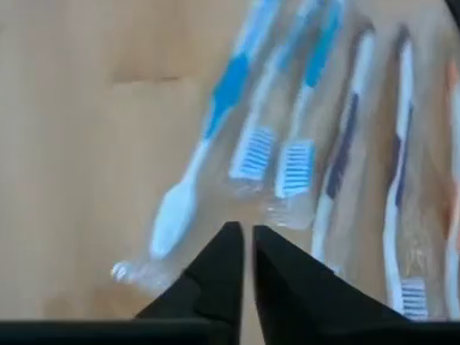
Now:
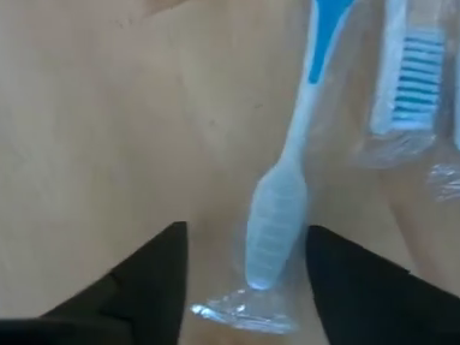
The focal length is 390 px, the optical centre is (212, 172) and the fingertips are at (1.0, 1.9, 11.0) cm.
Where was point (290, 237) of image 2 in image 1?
[179, 228]
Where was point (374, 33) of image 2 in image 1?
[239, 123]
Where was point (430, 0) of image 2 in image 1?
[271, 115]
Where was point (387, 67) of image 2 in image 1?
[242, 142]
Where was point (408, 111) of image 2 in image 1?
[251, 167]
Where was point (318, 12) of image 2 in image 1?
[215, 105]
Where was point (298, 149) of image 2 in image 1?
[194, 176]
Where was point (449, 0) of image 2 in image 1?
[282, 116]
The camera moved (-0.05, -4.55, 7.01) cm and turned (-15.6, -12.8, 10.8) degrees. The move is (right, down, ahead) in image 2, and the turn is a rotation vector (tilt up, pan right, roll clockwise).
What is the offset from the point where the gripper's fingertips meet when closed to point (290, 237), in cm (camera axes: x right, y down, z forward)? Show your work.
Same point in image 1: (179, 228)
Lens distortion: small
With the camera's turn undone = (179, 228) rotated by (15.6, 12.8, -10.8) degrees = (268, 118)
Parallax in y = 118 − 237 = -119 px
Pixels from centre = 118 − 172 = -54 px
Depth = (focal length × move down − pixels from centre × move ahead) / parallax = (390 × (-4.55) − (-54) × 7.01) / (-119) = (-1774.5 − (-378.54)) / (-119) = -1395.96 / (-119) = 11.7 cm
Right of the camera = (x − centre x) × depth / focal length = (290 − 212) × 11.7 / 390 = 2.3 cm
Down from the camera = (y − centre y) × depth / focal length = (237 − 172) × 11.7 / 390 = 1.9 cm
Offset = (right, down, depth) − fingertips = (2.3, 1.9, 11.7) − (1.0, 1.9, 11.0) = (1.3, 0.0, 0.7) cm
Between the fingers? maybe
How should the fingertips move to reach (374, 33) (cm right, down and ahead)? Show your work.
Same point in image 1: (239, 123)
Lens distortion: small
With the camera's turn undone = (239, 123) rotated by (15.6, 12.8, -10.8) degrees = (313, -10)
Parallax in x = 313 − 374 = -61 px
Pixels from centre = 313 − 212 = 101 px
Depth = (focal length × move right − pixels from centre × move ahead) / parallax = (390 × (-0.05) − 101 × 7.01) / (-61) = (-19.5 − 708.01) / (-61) = -727.51 / (-61) = 11.9 cm
Right of the camera = (x − centre x) × depth / focal length = (374 − 212) × 11.9 / 390 = 4.9 cm
Down from the camera = (y − centre y) × depth / focal length = (33 − 172) × 11.9 / 390 = -4.2 cm
Offset = (right, down, depth) − fingertips = (4.9, -4.2, 11.9) − (1.0, 1.9, 11.0) = (3.9, -6.1, 0.9) cm
Between the fingers? no
